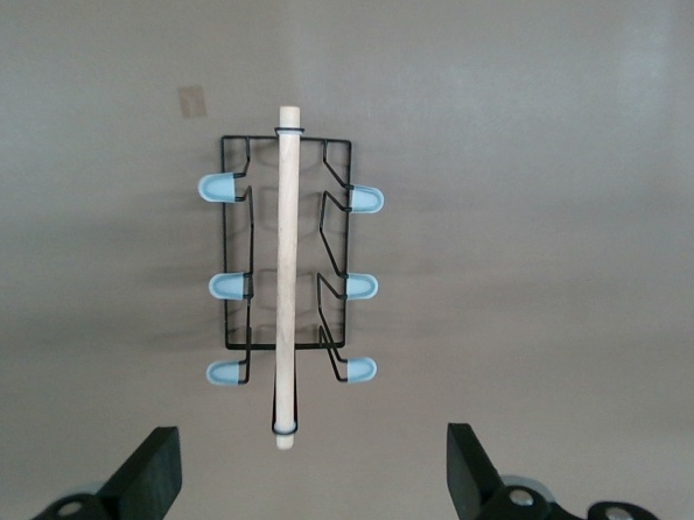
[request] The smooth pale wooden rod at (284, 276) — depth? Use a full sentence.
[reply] The depth of the smooth pale wooden rod at (284, 276) is 31.2 centimeters.
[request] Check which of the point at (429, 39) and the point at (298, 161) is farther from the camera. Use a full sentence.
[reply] Checking the point at (429, 39) against the point at (298, 161), the farther from the camera turns out to be the point at (429, 39).
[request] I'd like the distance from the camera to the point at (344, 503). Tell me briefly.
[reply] The point at (344, 503) is at a depth of 56.5 centimeters.
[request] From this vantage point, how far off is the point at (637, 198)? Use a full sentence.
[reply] Seen from the camera, the point at (637, 198) lies at a depth of 52.5 centimeters.
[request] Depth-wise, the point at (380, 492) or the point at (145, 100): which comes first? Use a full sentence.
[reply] Looking at the point at (380, 492) and the point at (145, 100), what sits nearer the lens is the point at (145, 100).
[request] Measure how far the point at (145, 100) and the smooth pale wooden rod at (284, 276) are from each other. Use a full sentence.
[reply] The distance of the point at (145, 100) from the smooth pale wooden rod at (284, 276) is about 25.6 centimeters.
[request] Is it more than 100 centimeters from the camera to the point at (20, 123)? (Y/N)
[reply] N
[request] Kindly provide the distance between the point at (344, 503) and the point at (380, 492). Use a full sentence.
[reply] distance from the point at (344, 503) to the point at (380, 492) is roughly 4.7 centimeters
